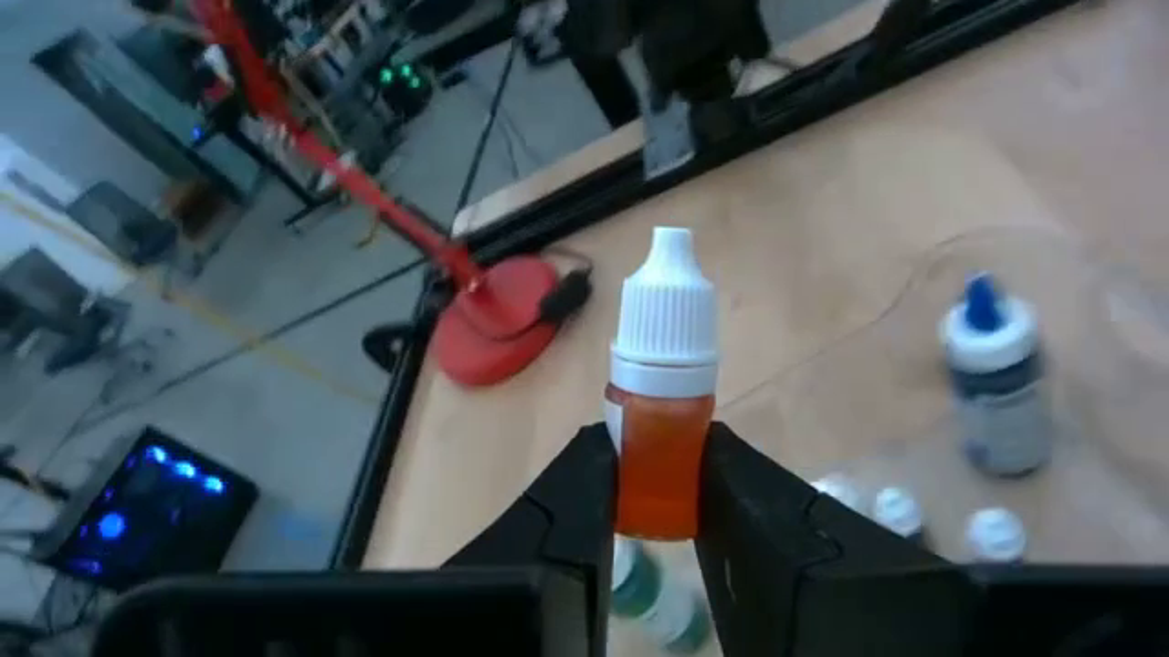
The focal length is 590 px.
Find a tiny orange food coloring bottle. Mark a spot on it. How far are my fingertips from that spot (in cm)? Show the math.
Where the fingertips would meet: at (644, 438), depth ≈ 11.0 cm
Tiny orange food coloring bottle: at (663, 365), depth ≈ 9.2 cm
Forward = object depth - fingertip depth = 9.2 - 11.0 = -1.8 cm
Right of the fingertips ≈ 0.1 cm
Down from the fingertips ≈ -1.4 cm
Total distance = √(forward² + right² + down²) = √((-1.8)² + 0.1² + (-1.4)²) = 2.3 cm
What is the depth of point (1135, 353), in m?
0.284
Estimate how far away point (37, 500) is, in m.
2.952
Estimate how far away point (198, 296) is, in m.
4.889
